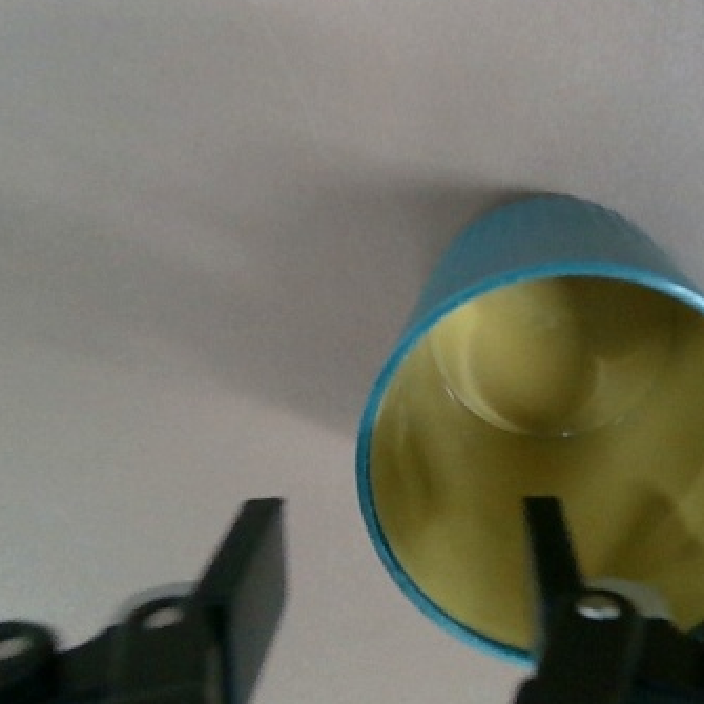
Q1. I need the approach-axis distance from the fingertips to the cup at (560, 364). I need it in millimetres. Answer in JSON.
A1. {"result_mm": 68}

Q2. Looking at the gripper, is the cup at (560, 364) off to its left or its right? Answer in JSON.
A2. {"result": "right"}

